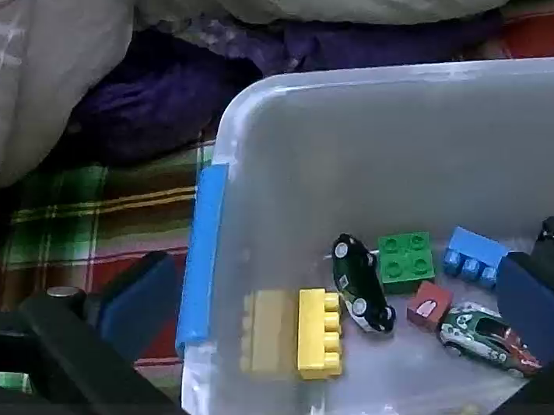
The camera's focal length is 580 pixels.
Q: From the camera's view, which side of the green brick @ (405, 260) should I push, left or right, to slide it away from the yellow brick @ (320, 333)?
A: left
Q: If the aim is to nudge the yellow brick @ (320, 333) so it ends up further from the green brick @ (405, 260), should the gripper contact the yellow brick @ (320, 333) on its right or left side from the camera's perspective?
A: right
